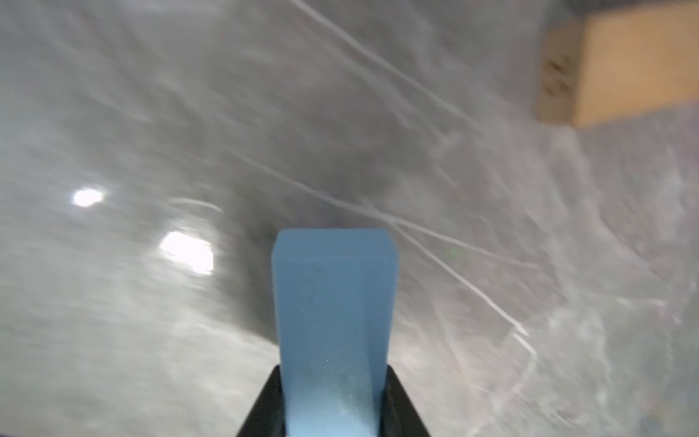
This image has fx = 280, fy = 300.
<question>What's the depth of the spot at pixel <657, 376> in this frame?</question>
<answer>16.1 centimetres</answer>
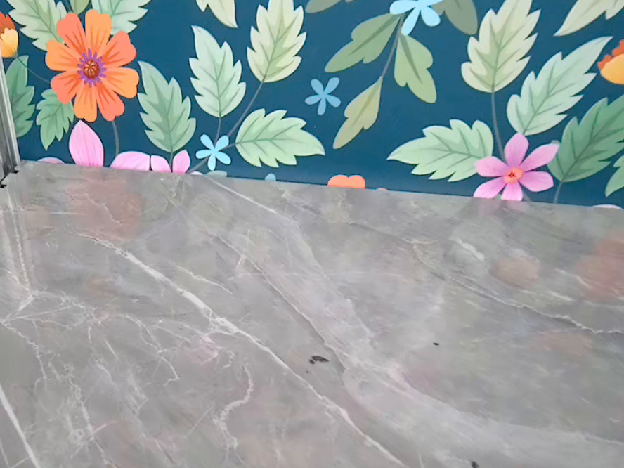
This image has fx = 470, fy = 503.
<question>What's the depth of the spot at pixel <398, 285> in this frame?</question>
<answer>34.4 centimetres</answer>
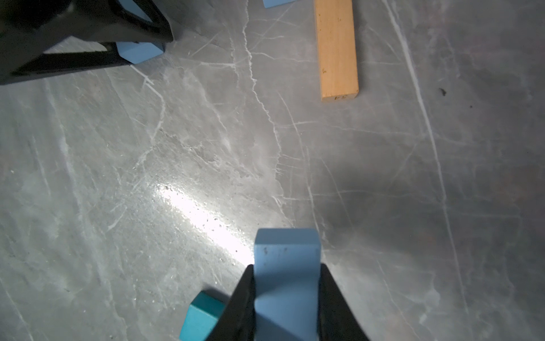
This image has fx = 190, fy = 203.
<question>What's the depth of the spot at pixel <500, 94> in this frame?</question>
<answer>13.3 centimetres</answer>
